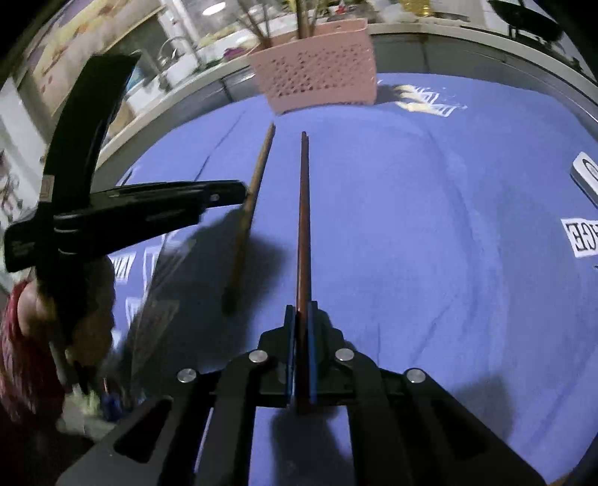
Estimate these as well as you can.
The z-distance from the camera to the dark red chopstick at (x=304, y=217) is 160 mm.
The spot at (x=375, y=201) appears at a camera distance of 150 mm.
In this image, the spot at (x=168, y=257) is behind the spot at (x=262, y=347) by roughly 109 mm.
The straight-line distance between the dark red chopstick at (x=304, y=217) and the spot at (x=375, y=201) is 51 mm.
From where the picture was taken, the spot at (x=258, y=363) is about 72 mm away.
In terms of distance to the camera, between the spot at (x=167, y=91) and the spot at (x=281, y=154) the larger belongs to the spot at (x=167, y=91).
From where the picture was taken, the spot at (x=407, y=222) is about 134 mm away.
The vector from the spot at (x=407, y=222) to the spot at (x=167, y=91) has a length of 1187 mm.
